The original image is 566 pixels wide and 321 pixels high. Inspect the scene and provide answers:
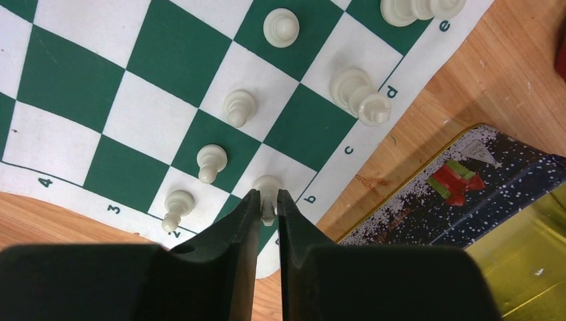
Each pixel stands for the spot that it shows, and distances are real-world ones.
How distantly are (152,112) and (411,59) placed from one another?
131 millimetres

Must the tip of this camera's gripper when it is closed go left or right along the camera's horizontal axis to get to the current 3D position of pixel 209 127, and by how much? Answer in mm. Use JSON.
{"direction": "left", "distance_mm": 31}

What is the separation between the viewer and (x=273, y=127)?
0.494ft

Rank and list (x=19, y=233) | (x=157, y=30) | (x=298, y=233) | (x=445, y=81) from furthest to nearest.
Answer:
(x=19, y=233), (x=445, y=81), (x=157, y=30), (x=298, y=233)

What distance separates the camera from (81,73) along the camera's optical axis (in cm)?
13.1

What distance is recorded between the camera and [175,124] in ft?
0.479

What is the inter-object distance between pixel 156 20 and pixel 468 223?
0.166 metres

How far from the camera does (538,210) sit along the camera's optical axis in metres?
0.188

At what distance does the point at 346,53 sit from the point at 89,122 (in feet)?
0.429

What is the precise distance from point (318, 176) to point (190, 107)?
0.079m

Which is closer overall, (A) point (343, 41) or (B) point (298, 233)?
(B) point (298, 233)

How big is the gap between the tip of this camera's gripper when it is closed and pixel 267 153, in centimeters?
2.4

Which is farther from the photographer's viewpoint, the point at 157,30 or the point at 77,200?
the point at 77,200

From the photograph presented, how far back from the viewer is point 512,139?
0.140m

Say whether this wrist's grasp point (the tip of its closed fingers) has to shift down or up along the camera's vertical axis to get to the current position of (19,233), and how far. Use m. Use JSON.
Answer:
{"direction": "down", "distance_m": 0.025}

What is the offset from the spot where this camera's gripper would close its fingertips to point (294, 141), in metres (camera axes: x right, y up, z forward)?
(0.013, 0.029, 0.006)

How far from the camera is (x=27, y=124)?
13.9 cm

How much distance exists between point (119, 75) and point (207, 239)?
9.7 cm

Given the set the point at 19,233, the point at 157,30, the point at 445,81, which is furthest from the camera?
the point at 19,233

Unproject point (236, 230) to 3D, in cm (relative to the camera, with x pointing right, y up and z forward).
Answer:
(-1.4, -2.3, 9.1)

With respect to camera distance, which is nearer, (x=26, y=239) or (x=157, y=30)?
(x=157, y=30)

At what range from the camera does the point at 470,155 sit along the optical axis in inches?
5.84

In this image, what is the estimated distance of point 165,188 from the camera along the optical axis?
162 millimetres

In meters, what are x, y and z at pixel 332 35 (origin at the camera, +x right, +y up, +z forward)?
(0.024, 0.057, 0.132)

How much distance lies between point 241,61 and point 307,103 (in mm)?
38

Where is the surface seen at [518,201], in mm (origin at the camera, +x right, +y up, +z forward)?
(101, -18, 120)

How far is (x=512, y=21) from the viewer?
0.137 metres
